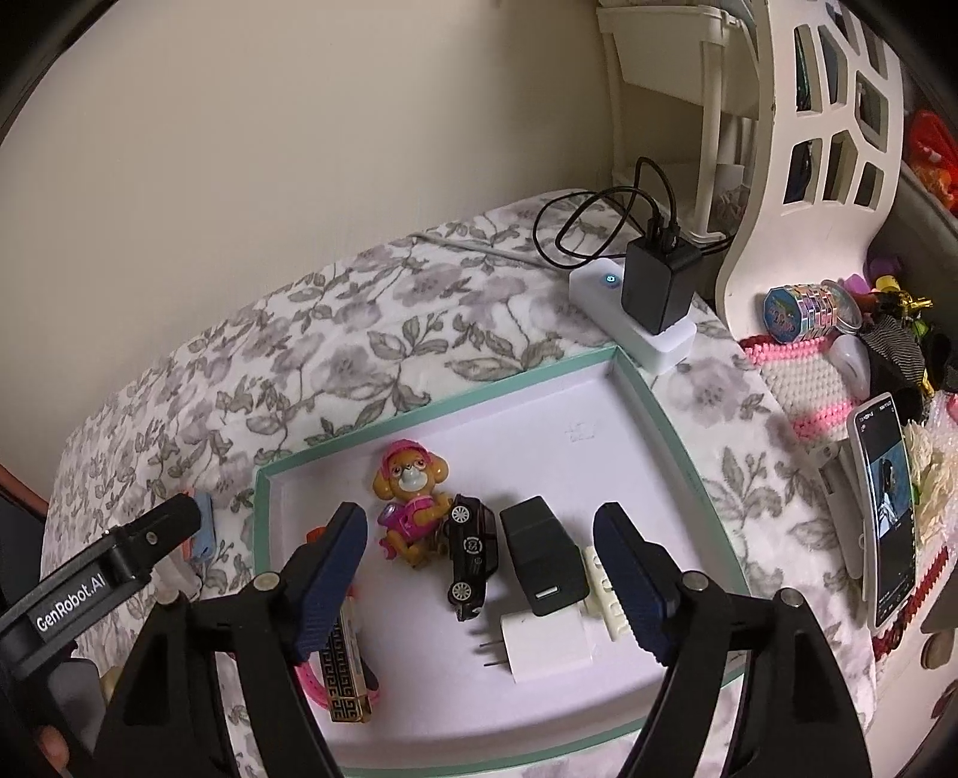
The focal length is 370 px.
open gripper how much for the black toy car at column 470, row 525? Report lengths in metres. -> About 0.026 meters, judging by the image.
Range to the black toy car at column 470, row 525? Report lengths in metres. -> It's about 0.197 meters away.
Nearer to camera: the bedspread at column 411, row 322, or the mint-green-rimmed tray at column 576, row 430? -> The mint-green-rimmed tray is closer to the camera.
